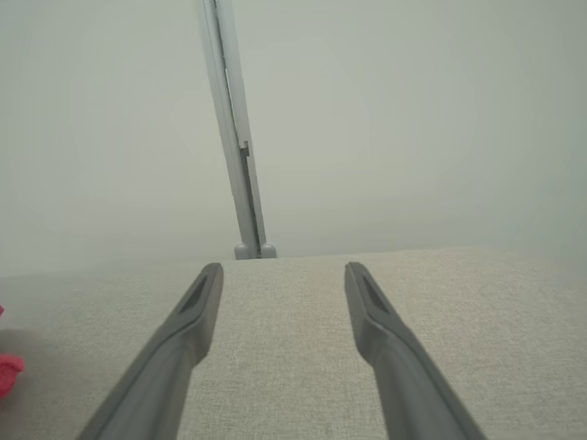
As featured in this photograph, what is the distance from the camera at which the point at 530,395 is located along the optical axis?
0.224 metres

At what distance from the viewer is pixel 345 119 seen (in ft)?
2.183

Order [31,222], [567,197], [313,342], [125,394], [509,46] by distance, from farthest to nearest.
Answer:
[31,222], [567,197], [509,46], [313,342], [125,394]

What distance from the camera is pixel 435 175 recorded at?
27.51 inches

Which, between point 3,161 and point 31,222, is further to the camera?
point 31,222

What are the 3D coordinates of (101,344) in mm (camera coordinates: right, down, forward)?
(-207, 134, 303)

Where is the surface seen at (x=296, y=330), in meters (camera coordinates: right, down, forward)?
(0.002, 0.114, 0.301)

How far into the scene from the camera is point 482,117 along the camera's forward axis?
64.6 cm

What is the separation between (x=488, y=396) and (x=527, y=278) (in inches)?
8.28

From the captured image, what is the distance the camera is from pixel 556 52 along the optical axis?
0.592 m

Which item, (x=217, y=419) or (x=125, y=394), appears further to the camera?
(x=217, y=419)

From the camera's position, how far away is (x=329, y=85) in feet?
2.106

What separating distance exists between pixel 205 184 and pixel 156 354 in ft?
2.352

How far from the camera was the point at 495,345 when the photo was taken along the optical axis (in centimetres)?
27.1

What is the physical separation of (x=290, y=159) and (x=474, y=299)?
48.2 centimetres

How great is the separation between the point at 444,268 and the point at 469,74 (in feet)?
1.419

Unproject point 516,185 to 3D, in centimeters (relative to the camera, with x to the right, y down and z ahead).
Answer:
(49.7, -7.7, 69.6)

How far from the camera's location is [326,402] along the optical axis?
226mm

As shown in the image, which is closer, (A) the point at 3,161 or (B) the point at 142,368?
(B) the point at 142,368

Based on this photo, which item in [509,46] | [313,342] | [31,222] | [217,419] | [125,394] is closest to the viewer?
[125,394]

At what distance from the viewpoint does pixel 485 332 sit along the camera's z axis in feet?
0.942

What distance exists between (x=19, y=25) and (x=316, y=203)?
757mm

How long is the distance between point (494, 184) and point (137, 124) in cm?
82.6
